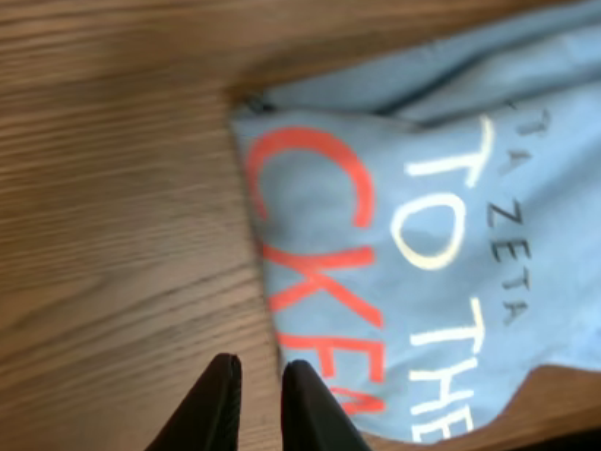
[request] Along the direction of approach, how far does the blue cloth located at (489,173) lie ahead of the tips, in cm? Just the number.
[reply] 10.5
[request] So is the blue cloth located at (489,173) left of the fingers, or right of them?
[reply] right
